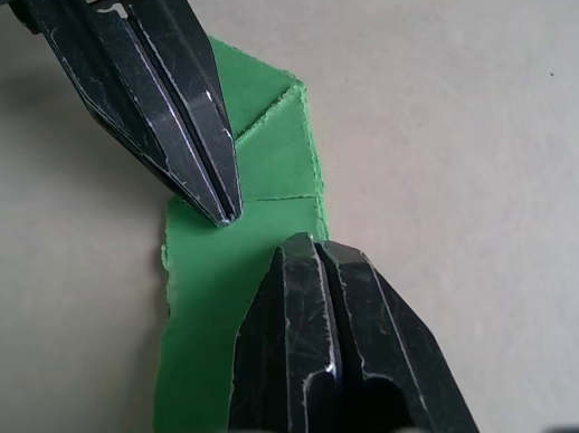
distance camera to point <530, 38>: 14.1cm.
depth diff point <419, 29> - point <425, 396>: 8.3cm.
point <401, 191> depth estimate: 11.9cm.
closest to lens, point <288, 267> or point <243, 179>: Point <288, 267>.
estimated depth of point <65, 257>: 10.8cm.
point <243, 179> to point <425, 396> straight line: 7.3cm.
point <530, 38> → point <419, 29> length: 3.6cm.
